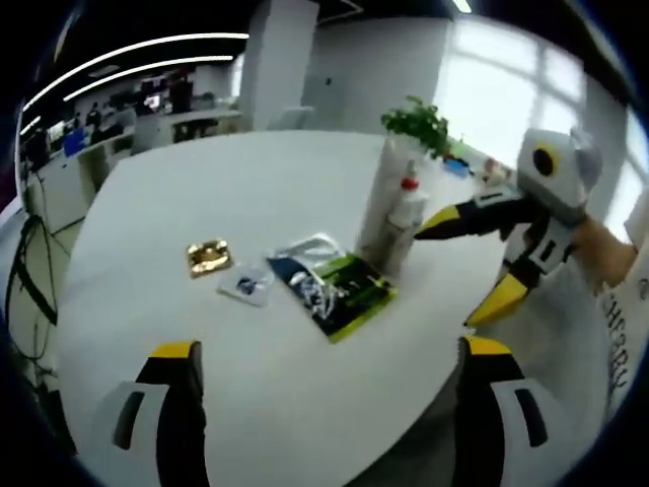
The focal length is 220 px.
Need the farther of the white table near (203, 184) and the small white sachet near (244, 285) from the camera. white table
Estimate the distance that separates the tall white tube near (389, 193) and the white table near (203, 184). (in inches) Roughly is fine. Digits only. 17
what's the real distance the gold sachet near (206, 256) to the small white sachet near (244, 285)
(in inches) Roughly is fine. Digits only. 3
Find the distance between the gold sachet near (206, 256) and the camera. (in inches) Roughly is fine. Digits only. 11
